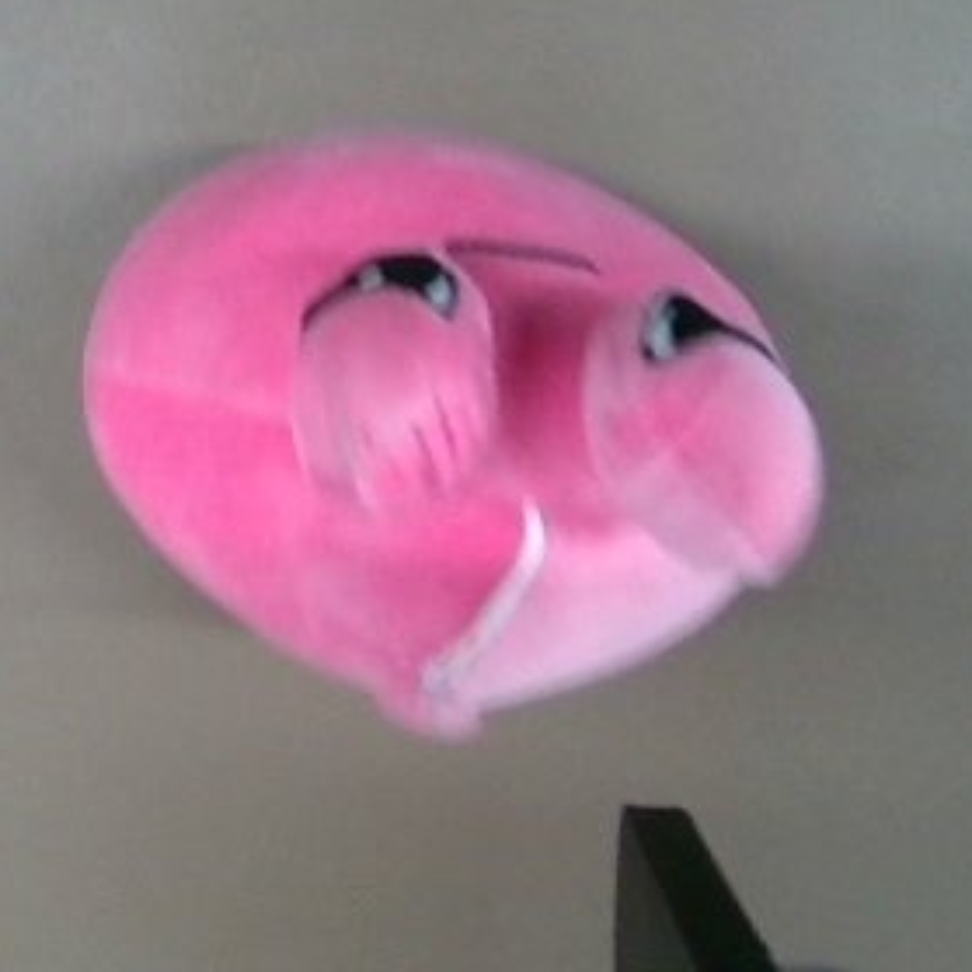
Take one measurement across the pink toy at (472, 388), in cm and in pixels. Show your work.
Actual size ≈ 14.0 cm
Opposite edges: (279, 646), (613, 201)
Size in the image = sqrt((613 - 279)^2 + (646 - 201)^2) = 556 px
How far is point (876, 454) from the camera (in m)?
0.437
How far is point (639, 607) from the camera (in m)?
0.313
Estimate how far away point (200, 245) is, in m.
0.335
